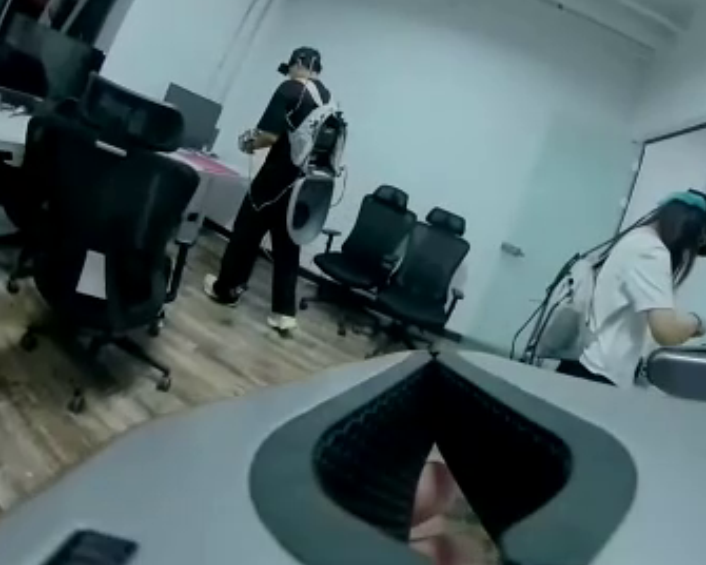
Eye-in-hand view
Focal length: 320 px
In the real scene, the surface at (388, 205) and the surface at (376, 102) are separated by 0.97 meters, point to point.
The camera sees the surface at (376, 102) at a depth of 2.58 meters.
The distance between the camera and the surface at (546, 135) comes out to 2.22 meters.
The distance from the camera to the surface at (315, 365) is 2.03 meters.
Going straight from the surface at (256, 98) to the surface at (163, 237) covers 2.46 meters.
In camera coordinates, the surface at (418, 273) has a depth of 2.62 meters.
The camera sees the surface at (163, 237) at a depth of 1.04 meters.
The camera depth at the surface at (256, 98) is 2.84 meters.
